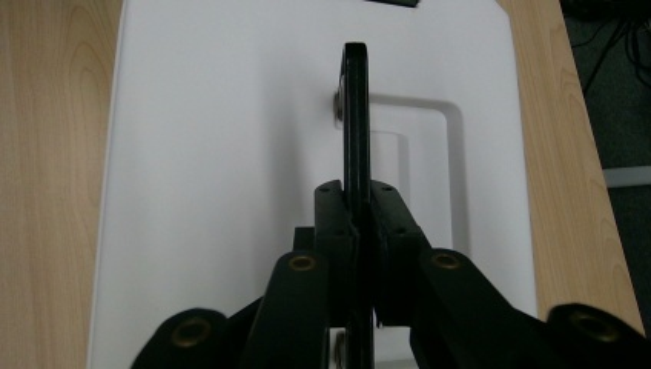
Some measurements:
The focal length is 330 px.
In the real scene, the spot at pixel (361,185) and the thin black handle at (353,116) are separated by 2cm, point to point.
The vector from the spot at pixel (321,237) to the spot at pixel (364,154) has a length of 3cm.
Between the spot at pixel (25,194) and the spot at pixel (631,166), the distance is 164cm.
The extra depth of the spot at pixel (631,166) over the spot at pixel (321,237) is 113cm.
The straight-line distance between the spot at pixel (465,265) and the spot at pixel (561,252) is 33cm.
